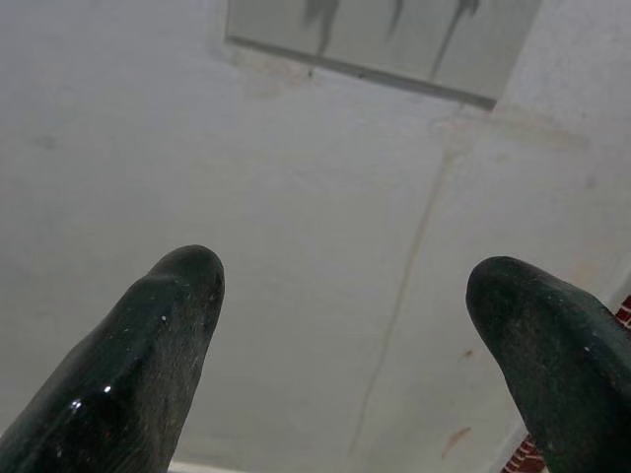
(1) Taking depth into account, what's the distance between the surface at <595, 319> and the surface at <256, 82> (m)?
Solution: 0.449
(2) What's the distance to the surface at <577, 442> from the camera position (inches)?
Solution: 2.6
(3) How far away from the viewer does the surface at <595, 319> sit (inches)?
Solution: 2.7
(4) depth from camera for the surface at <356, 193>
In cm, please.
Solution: 52.3
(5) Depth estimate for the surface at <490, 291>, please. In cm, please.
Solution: 9.4
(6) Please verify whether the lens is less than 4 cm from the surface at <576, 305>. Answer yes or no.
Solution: no
